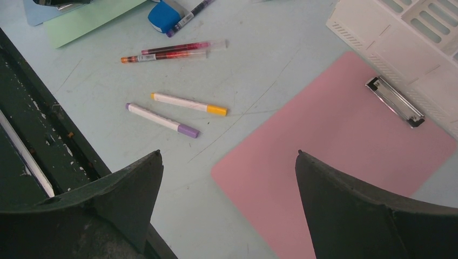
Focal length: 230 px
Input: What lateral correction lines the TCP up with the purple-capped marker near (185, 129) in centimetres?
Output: 6.6 to the left
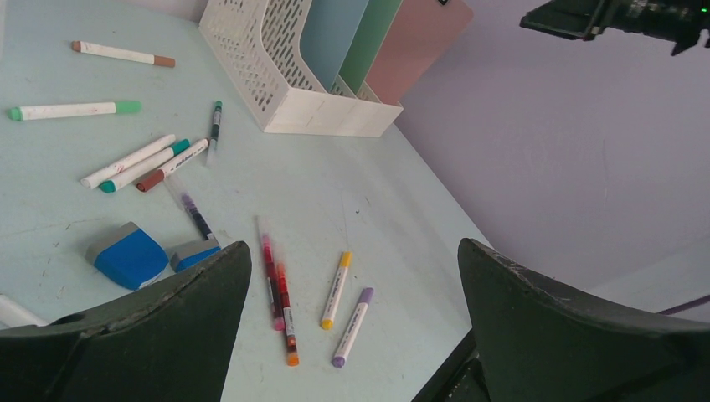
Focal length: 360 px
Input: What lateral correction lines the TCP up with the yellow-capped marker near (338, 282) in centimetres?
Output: 2.1 to the left
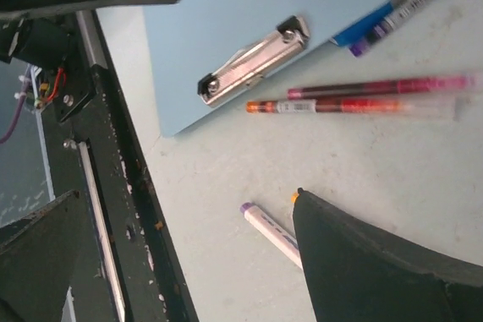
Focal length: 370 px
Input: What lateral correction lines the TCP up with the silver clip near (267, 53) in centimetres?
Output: 5.9 to the right
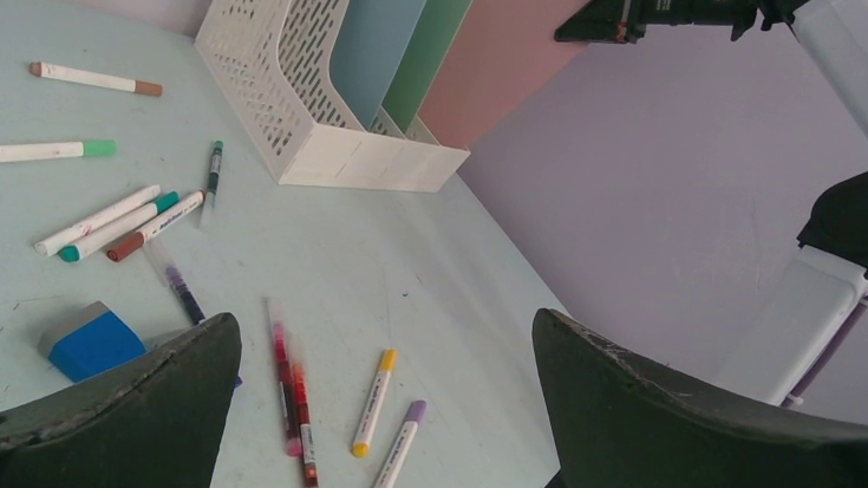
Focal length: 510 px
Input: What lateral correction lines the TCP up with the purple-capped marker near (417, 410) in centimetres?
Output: 2.8 to the right
